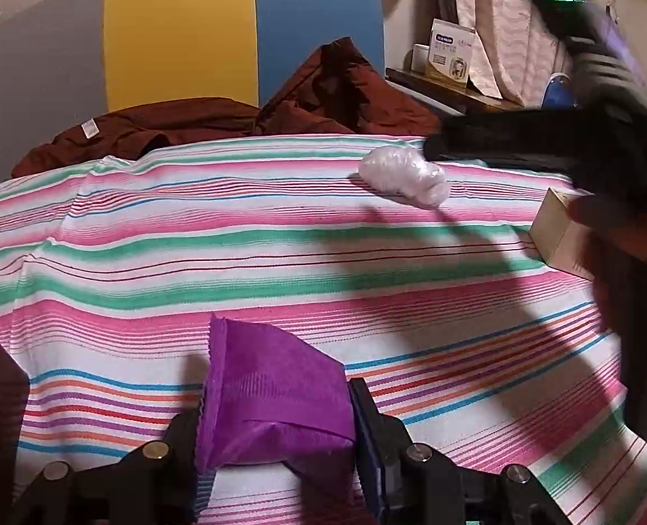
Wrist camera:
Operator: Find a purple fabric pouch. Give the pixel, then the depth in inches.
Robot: 277,387, 3.4 in
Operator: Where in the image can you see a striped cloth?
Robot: 233,253
